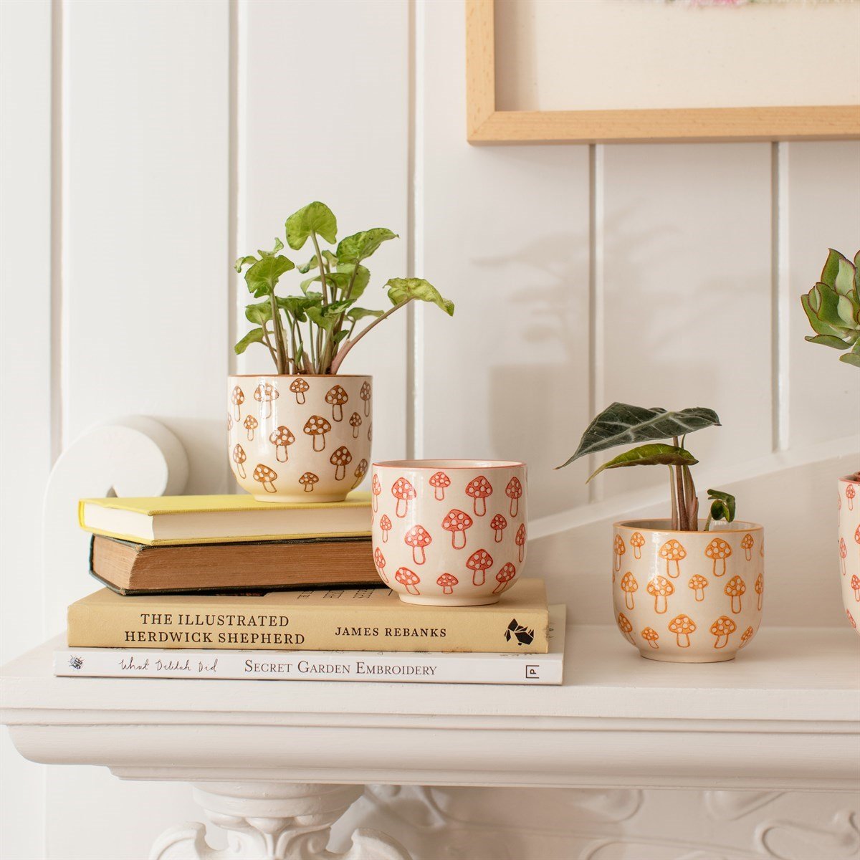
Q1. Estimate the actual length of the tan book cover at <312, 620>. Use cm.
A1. 24.1 cm

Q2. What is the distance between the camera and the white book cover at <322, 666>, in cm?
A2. 67.1 cm

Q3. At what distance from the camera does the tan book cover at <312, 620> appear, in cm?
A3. 68.3 cm

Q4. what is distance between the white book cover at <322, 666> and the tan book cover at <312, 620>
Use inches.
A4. 1.0 in

